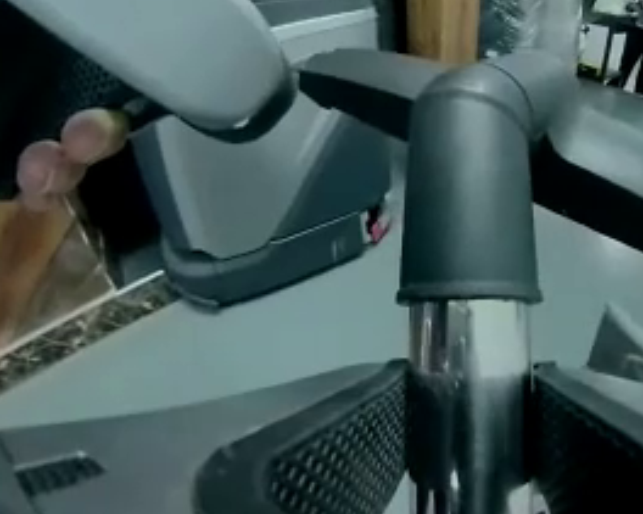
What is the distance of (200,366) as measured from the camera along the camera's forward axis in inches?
35.91

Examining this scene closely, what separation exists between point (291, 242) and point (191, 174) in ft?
0.964

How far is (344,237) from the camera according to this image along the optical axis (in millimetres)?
1035

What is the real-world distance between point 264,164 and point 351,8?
39.0 cm

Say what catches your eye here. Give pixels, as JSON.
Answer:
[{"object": "chrome wand", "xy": [471, 500]}]

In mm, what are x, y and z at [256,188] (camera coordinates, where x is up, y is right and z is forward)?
(151, -150, 872)

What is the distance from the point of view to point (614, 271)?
80.2 centimetres

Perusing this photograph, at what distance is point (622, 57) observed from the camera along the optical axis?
2123 mm

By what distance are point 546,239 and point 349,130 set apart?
678mm

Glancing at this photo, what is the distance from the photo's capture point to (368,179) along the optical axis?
0.969m

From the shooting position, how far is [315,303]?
3.322ft

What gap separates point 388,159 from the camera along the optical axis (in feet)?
3.286

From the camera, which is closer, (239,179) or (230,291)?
(239,179)

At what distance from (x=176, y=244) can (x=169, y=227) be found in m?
0.047

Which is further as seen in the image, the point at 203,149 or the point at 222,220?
the point at 222,220

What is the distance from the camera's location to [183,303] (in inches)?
42.68

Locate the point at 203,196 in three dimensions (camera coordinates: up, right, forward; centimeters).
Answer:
(12.8, -26.6, 85.8)

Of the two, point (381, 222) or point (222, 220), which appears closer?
point (222, 220)
